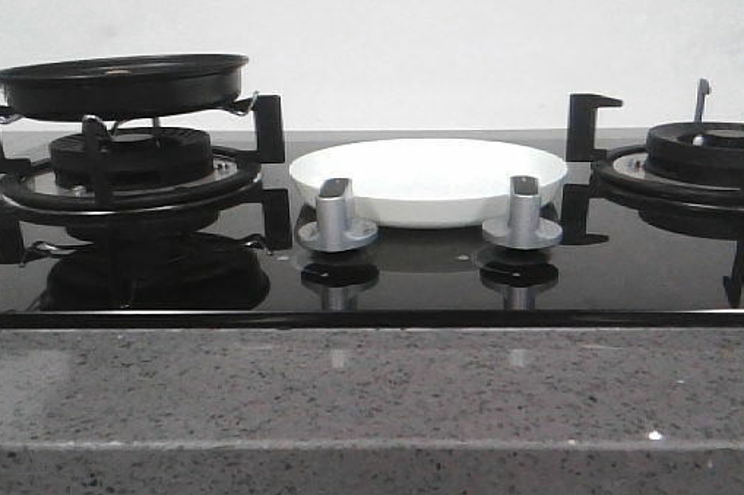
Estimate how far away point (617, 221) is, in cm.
81.7
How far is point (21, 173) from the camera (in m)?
0.515
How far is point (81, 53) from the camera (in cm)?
76.7
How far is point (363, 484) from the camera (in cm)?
23.9
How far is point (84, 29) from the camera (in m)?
0.758
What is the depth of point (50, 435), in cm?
23.8
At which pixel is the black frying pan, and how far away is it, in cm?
(198, 85), 46.1 cm
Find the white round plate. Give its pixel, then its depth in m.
(426, 183), 0.271 m
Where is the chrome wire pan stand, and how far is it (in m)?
(2, 111), 0.503 m
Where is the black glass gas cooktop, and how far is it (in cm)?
(515, 267), 35.6 cm
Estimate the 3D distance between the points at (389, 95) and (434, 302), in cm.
24.5
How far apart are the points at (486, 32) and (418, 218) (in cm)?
42.6
